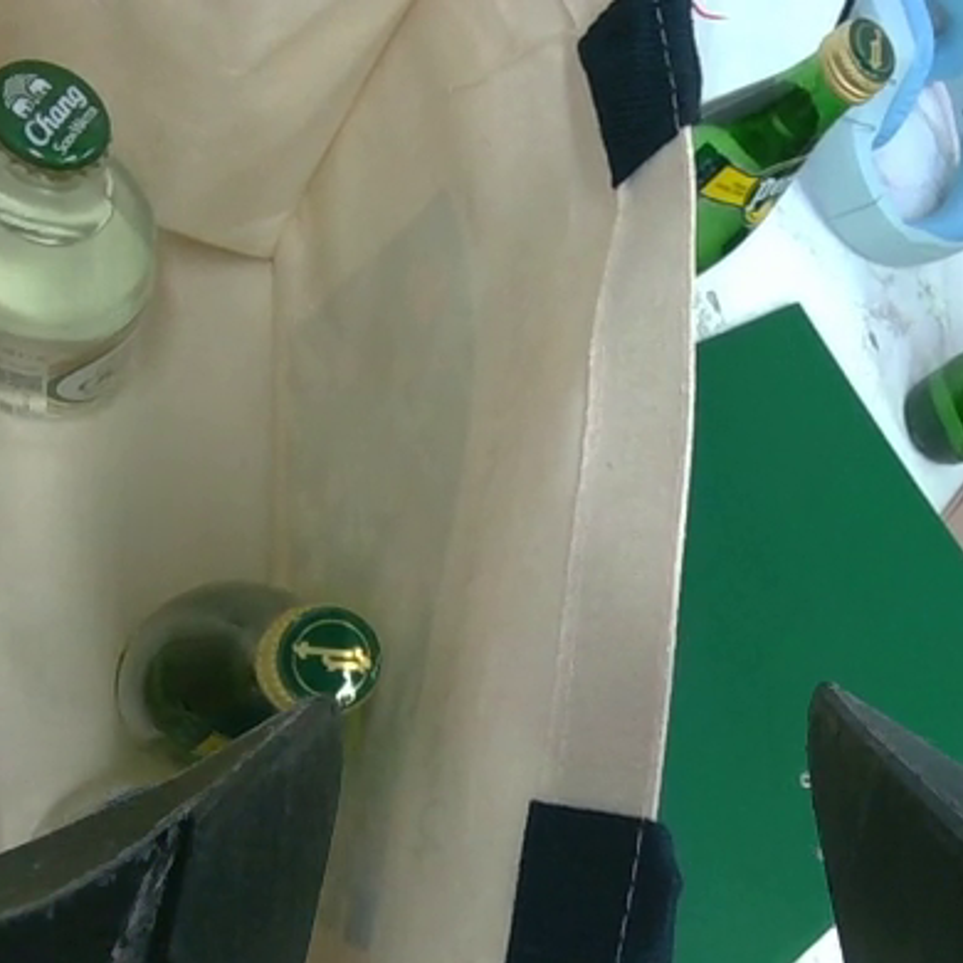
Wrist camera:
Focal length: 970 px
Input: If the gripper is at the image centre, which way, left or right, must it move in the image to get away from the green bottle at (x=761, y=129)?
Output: left
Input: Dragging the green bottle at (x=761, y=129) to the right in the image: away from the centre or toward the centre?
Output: away from the centre
